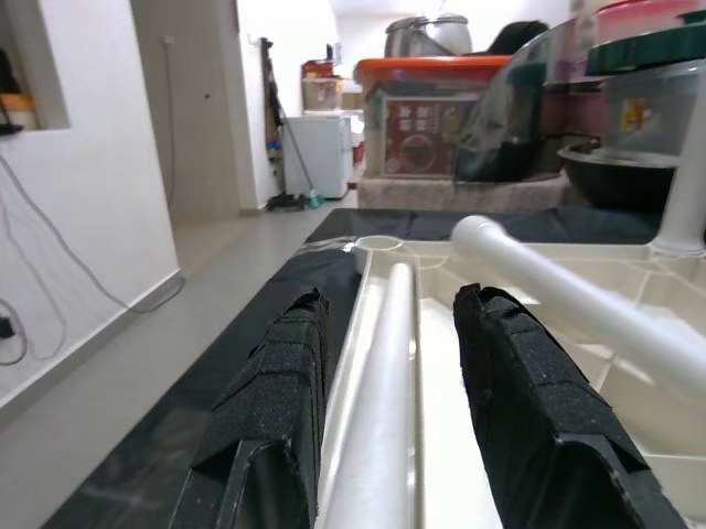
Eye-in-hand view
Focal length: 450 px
Along the camera's viewing axis, the loose leg near (381, 409) is 226 mm out.
The estimated depth of the surface at (589, 324) from the camera is 310 mm.
The distance from the camera to the surface at (602, 373) is 287 mm.
Straight-line distance, the surface at (341, 360) to the loose leg near (381, 409): 82 mm.
The z-distance from the camera to the surface at (341, 360) is 304 mm.
